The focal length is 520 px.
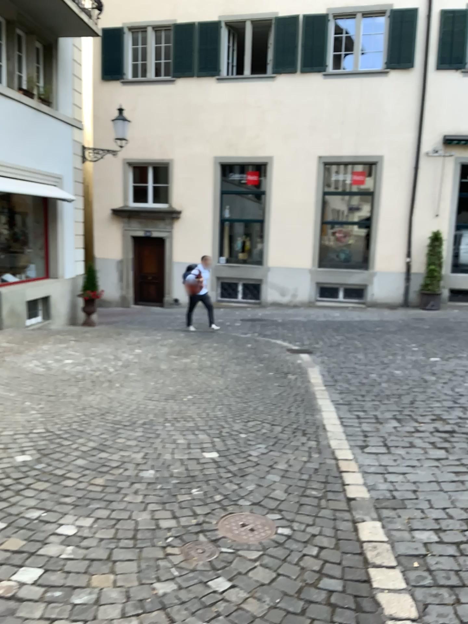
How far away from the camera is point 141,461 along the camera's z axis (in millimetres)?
3531

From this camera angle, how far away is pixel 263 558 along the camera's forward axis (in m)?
2.43

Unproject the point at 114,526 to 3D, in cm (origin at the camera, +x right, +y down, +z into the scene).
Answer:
(-61, 109, 264)

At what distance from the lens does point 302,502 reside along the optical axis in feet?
9.87

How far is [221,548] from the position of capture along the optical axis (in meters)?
2.49

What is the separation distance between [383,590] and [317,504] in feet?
2.55

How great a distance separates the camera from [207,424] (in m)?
4.39

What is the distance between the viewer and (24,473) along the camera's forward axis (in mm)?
3240

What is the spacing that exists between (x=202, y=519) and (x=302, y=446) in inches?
53.5

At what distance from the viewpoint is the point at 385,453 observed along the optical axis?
12.4 ft

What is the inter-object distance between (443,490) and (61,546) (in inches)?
86.3

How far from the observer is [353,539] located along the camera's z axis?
2617 millimetres

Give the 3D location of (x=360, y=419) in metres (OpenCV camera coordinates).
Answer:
(1.11, 0.96, 4.61)

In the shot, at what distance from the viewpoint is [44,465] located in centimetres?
337

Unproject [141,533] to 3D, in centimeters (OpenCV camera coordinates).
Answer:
(-46, 110, 258)
